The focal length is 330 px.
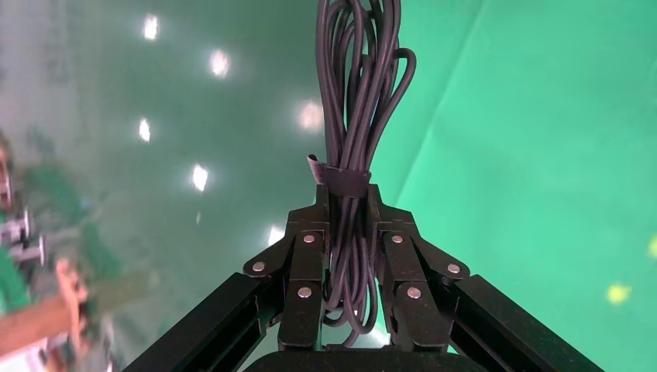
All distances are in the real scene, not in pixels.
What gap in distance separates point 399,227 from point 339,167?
38 millimetres

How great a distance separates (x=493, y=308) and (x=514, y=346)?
1.0 centimetres

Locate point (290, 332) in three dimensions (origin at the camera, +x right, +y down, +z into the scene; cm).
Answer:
(-0.8, 3.6, 8.1)

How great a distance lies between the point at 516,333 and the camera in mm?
83

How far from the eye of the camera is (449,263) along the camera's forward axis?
0.356ft

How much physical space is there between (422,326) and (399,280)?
17 mm

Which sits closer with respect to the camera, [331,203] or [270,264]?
[270,264]

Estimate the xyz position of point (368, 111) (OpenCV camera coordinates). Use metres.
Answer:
(0.019, -0.031, 0.139)

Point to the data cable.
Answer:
(352, 115)

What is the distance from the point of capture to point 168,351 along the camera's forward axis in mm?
77

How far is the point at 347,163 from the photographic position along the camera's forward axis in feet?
0.479

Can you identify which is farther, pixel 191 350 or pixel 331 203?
pixel 331 203

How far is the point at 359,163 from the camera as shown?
5.73 inches

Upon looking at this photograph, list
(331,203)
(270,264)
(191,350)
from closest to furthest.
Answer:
(191,350) < (270,264) < (331,203)

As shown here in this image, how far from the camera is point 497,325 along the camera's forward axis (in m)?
0.087

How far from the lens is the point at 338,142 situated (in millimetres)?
148

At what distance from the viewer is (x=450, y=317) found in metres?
0.104
